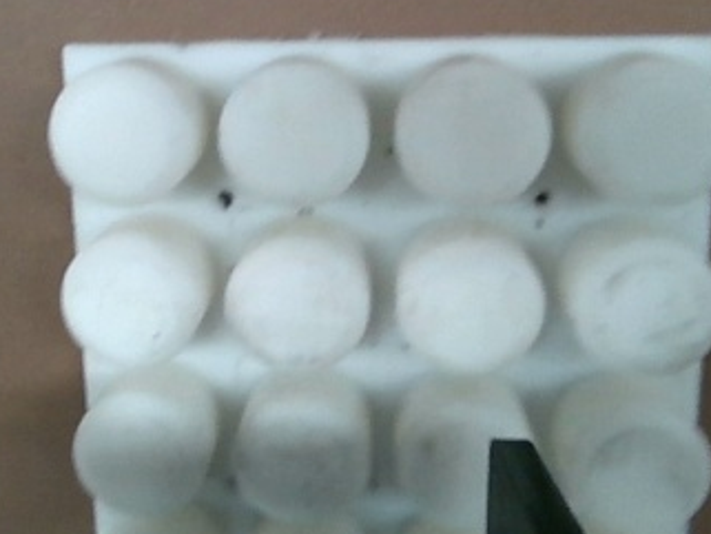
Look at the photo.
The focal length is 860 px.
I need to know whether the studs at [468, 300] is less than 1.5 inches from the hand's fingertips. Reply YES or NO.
NO
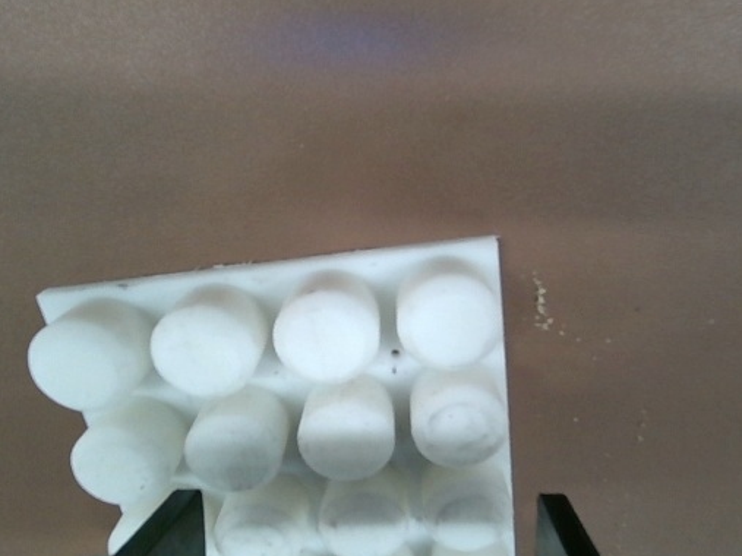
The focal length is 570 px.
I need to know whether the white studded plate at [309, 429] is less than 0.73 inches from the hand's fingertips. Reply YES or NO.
NO
